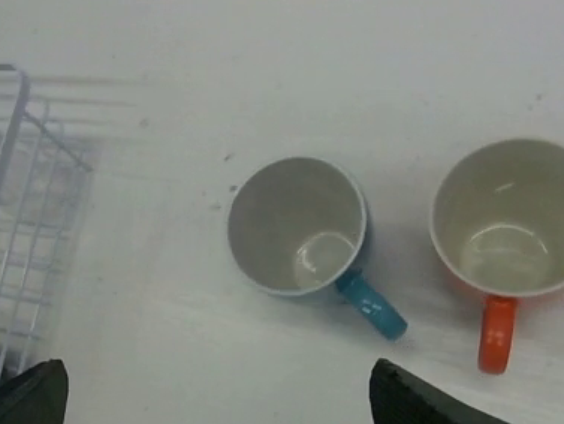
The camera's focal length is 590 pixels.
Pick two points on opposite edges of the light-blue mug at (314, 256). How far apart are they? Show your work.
Physical size ≈ 7.2 cm
Opposite edges: (247, 279), (371, 238)
Apparent size = √((371 - 247)² + (279 - 238)²) = 131 px
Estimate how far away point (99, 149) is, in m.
0.511
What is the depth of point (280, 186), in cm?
35.0
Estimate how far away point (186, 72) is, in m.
0.492
